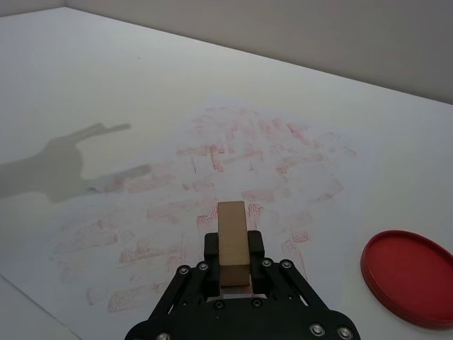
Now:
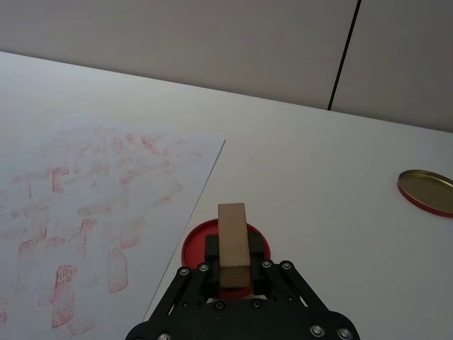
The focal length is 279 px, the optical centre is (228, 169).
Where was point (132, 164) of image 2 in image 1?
[285, 152]
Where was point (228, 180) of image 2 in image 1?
[392, 186]
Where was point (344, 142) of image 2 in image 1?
out of view
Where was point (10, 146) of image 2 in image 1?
[168, 118]
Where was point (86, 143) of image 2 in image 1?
[235, 123]
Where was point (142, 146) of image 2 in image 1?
[290, 134]
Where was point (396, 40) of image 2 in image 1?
out of view
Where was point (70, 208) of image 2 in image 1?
[234, 189]
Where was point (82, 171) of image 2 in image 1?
[237, 152]
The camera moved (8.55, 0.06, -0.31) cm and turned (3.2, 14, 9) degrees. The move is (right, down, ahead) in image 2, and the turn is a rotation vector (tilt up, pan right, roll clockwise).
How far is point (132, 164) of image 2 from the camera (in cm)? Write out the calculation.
Match in image 1: (285, 152)
Lens distortion: small
Corrected for the turn = (285, 152) rotated by (-3.2, -14, -9) degrees = (214, 165)
Disparity in x = 214 - 132 = 82 px
Pixels from centre = 214 - 228 = -14 px
Depth = (focal length * move right - pixels from centre * move ahead) / disparity = (279 * 8.55 - (-14) * (-0.31)) / 82 = (2385.45 - 4.34) / 82 = 2381.11 / 82 = 29.0 cm
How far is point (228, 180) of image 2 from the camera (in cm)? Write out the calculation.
Match in image 1: (392, 186)
Lens distortion: small
Corrected for the turn = (392, 186) rotated by (-3.2, -14, -9) degrees = (313, 181)
Disparity in x = 313 - 228 = 85 px
Pixels from centre = 313 - 228 = 85 px
Depth = (focal length * move right - pixels from centre * move ahead) / disparity = (279 * 8.55 - 85 * (-0.31)) / 85 = (2385.45 - (-26.35)) / 85 = 2411.8 / 85 = 28.4 cm
